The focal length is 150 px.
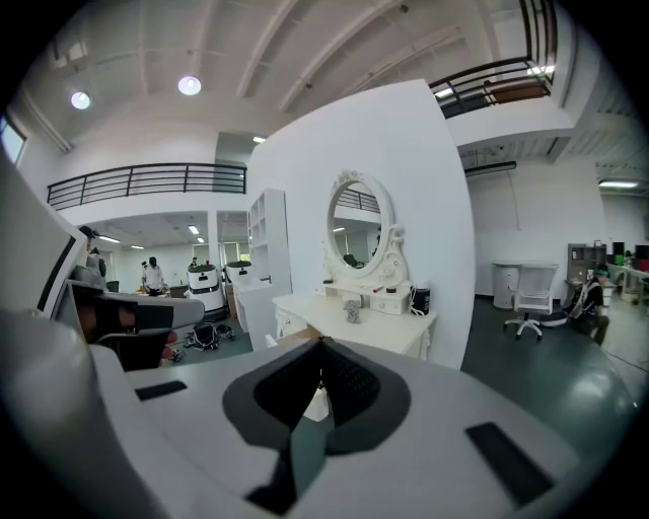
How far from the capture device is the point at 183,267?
382.5 centimetres

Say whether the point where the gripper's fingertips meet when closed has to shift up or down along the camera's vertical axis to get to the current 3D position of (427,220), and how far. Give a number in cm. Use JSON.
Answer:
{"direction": "up", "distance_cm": 25.9}

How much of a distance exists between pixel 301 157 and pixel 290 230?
80.1cm

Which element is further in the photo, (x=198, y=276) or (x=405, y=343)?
(x=198, y=276)

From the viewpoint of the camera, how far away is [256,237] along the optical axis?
2.033m

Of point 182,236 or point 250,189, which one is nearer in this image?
point 250,189

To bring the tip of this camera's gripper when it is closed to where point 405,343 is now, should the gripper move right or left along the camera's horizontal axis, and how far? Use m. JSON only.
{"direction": "right", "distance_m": 0.273}

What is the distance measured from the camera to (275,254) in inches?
66.79

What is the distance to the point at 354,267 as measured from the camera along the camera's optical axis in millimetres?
1013

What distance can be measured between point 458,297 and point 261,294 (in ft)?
5.457

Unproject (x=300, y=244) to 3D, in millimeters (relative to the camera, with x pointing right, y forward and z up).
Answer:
(-238, 1553, 197)

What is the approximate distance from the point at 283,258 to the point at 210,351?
1468 millimetres

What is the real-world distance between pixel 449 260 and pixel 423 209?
0.874 feet

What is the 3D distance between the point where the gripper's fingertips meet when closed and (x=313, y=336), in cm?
70.3

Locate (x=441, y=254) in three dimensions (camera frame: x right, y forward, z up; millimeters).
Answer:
(534, 597, 41)

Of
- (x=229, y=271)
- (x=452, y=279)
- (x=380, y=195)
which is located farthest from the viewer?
(x=229, y=271)

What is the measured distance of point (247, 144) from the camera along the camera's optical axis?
12.621 feet

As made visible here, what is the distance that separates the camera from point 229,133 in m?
3.168

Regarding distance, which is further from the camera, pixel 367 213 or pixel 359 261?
pixel 359 261

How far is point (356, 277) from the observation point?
3.139 ft

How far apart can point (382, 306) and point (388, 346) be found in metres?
0.264

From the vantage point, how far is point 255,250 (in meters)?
2.166

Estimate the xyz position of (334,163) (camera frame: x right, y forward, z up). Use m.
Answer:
(0.079, 1.056, 0.772)

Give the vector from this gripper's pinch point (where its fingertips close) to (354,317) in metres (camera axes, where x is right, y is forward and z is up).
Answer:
(0.136, 0.516, -0.174)

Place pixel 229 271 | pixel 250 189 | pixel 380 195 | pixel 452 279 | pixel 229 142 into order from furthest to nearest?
pixel 229 142 → pixel 250 189 → pixel 229 271 → pixel 380 195 → pixel 452 279

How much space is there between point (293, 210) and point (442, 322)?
161.0 centimetres

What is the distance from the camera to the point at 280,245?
68.18 inches
